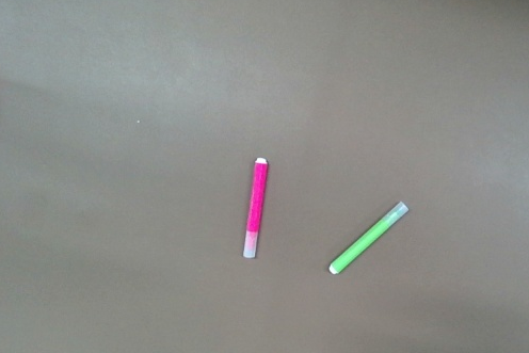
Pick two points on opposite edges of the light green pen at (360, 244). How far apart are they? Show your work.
True span ≈ 13.4 cm
Edges: (330, 272), (405, 205)
Apparent span = √((405 − 330)² + (272 − 205)²) = 101 px
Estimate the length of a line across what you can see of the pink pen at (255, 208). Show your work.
True span ≈ 13.5 cm
Edges: (249, 257), (262, 158)
Apparent span = √((262 − 249)² + (257 − 158)²) = 100 px
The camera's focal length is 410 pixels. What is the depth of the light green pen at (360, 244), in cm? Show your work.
Distance from the camera = focal length × true span ÷ apparent span = 410 × 13.4 ÷ 101 = 54.4 cm
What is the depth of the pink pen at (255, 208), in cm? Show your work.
Distance from the camera = focal length × true span ÷ apparent span = 410 × 13.5 ÷ 100 = 55.4 cm
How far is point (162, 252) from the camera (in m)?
0.563
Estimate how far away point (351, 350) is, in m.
0.577
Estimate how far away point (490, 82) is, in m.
0.532
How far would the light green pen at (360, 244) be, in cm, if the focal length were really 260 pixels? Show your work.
Distance from the camera = focal length × true span ÷ apparent span = 260 × 13.4 ÷ 101 = 34.5 cm
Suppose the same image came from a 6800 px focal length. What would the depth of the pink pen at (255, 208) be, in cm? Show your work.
Distance from the camera = focal length × true span ÷ apparent span = 6800 × 13.5 ÷ 100 = 918.0 cm
